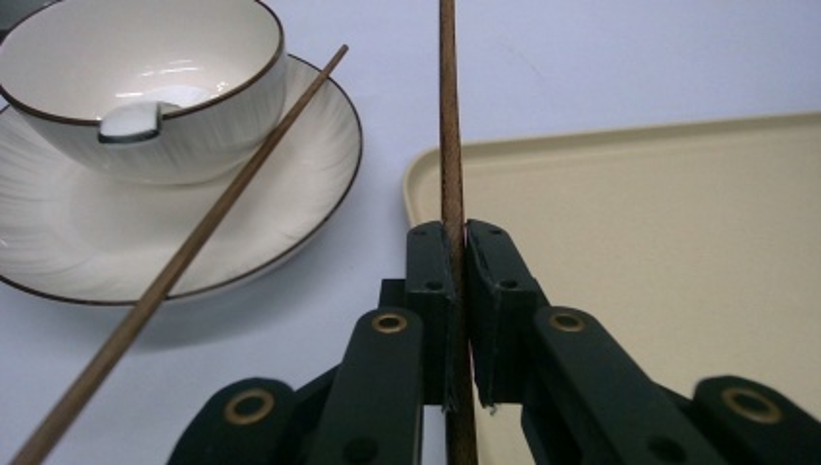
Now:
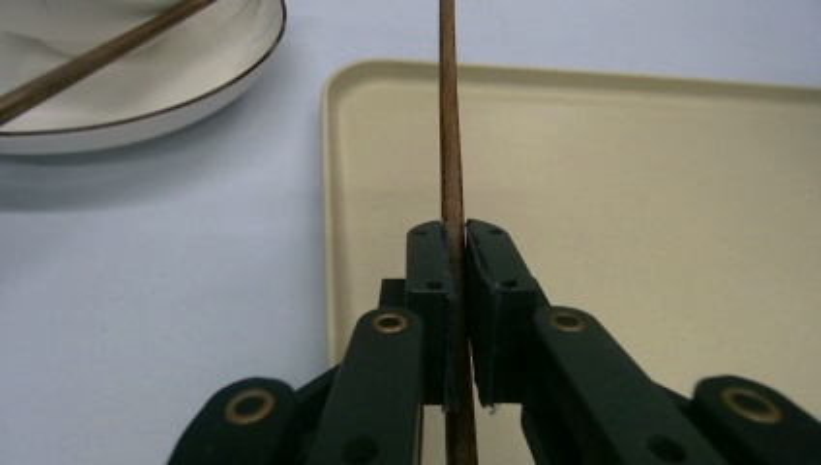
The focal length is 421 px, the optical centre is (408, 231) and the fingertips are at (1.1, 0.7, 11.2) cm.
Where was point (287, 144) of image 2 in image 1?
[379, 240]
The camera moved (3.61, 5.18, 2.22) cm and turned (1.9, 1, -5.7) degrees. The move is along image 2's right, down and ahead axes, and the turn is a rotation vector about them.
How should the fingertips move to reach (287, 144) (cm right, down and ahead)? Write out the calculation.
Match in image 1: (379, 240)
Lens distortion: small
Without the rotation = (379, 240) rotated by (-1.9, -1, 5.7) degrees = (370, 251)
Shift in y = 251 − 144 = 107 px
Pixels from centre = 251 − 231 = 20 px
Depth = (focal length × move down − pixels from centre × move ahead) / shift = (421 × 5.18 − 20 × 2.22) / 107 = (2180.78 − 44.4) / 107 = 2136.38 / 107 = 20.0 cm
Right of the camera = (x − centre x) × depth / focal length = (287 − 408) × 20.0 / 421 = -5.7 cm
Down from the camera = (y − centre y) × depth / focal length = (144 − 231) × 20.0 / 421 = -4.1 cm
Offset = (right, down, depth) − fingertips = (-5.7, -4.1, 20.0) − (1.1, 0.7, 11.2) = (-6.8, -4.8, 8.8) cm
Between the fingers? no
